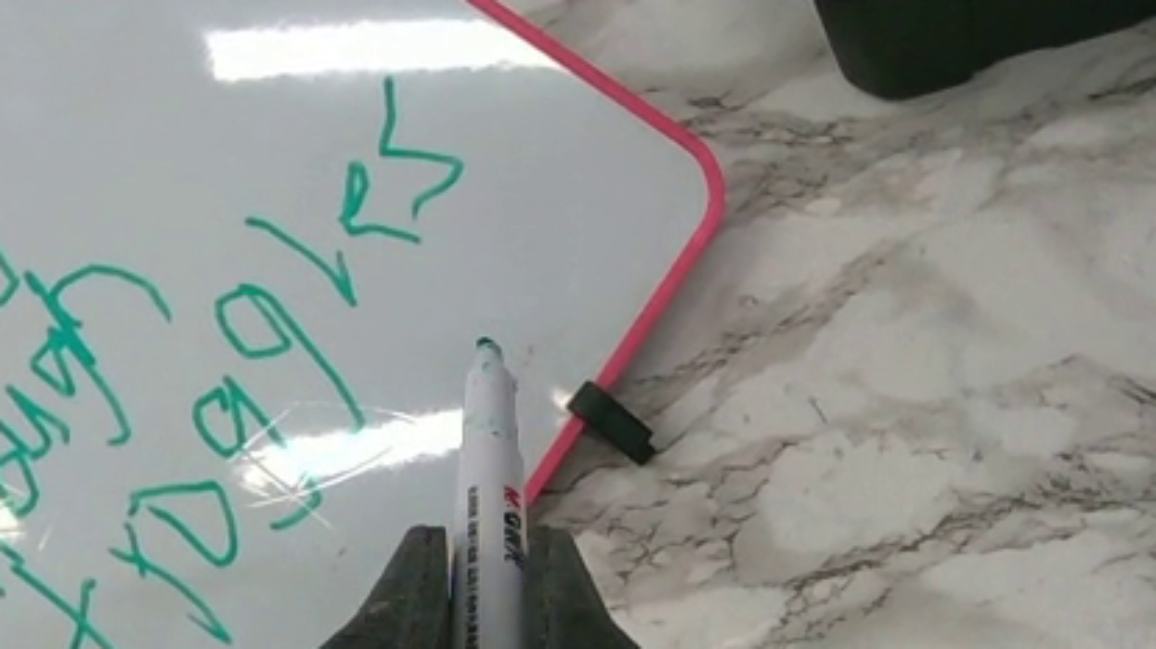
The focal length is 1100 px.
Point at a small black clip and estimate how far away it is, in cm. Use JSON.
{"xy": [603, 413], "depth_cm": 39.3}
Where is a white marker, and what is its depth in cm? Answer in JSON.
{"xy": [491, 474], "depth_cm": 15.4}
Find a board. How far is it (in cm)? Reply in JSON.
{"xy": [76, 405], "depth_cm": 39.6}
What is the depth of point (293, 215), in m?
0.40
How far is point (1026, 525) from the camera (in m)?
0.36
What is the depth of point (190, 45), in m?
0.40
